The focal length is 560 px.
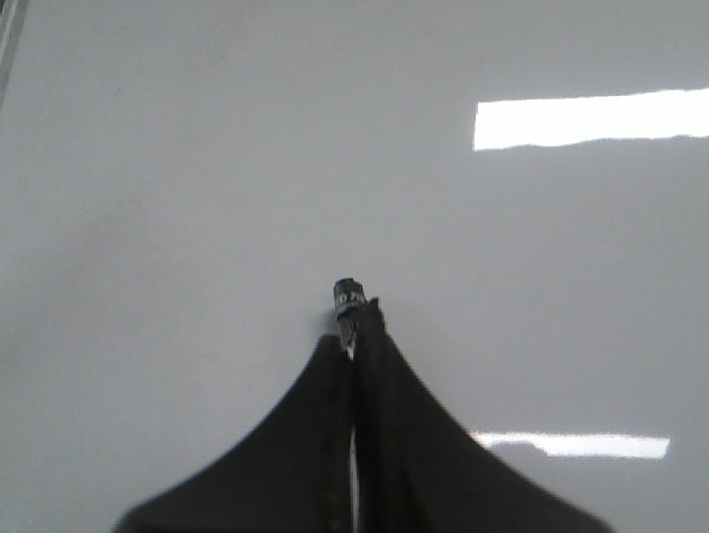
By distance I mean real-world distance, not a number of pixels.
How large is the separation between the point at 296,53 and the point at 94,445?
31.8 centimetres

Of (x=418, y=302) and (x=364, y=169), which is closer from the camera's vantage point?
(x=418, y=302)

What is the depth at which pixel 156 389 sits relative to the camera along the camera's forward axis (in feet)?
1.23

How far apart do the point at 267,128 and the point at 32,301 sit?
0.21 meters

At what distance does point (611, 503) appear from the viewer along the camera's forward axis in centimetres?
32.8

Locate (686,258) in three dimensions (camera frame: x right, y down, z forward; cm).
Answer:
(21.4, -0.5, 36.7)

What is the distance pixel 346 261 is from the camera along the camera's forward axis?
39.1cm

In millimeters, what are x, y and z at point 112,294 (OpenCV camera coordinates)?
(-169, 19, 401)

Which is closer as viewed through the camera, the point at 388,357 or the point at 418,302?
the point at 388,357

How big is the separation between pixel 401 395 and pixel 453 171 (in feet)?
1.07

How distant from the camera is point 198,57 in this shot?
0.46m

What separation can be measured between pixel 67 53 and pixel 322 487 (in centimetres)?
51.6

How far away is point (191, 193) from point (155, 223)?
0.03 metres

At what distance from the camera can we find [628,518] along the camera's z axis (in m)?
0.32

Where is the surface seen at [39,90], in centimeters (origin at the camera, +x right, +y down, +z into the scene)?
(-25.9, -14.5, 46.7)

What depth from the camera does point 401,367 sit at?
0.349 feet

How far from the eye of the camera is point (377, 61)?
17.26 inches

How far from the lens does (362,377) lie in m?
0.11

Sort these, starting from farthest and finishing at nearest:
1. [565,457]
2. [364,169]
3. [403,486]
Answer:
1. [364,169]
2. [565,457]
3. [403,486]

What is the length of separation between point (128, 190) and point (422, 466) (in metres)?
0.41

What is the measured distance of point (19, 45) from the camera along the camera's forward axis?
19.04 inches

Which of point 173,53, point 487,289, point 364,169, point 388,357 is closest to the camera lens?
point 388,357

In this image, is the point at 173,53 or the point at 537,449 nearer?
the point at 537,449
